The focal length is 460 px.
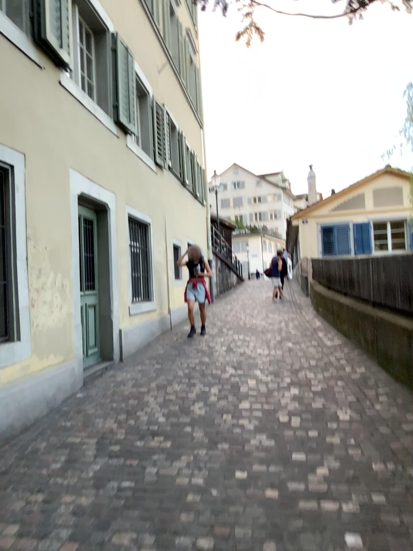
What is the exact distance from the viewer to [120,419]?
154 inches

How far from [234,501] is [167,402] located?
1.88 meters

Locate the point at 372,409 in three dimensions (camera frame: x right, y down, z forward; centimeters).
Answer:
(146, 122, 401)

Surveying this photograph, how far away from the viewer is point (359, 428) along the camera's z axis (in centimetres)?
356

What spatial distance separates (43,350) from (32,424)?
63cm

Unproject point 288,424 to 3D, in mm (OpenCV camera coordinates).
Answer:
(695, 1299, 3846)

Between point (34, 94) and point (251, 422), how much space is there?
11.2 feet

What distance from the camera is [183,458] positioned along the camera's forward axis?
310cm

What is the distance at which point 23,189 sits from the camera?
3.84 meters

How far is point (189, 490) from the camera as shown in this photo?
2.70 meters

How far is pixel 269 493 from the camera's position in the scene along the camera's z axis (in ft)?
8.71

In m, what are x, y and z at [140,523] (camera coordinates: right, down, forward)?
(-0.35, 1.34, 2.42)

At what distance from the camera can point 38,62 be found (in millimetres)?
4129

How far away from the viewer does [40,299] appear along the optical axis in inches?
162

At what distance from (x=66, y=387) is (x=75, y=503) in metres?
2.08

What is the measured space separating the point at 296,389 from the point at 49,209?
3.10 meters

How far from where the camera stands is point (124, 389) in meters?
4.87
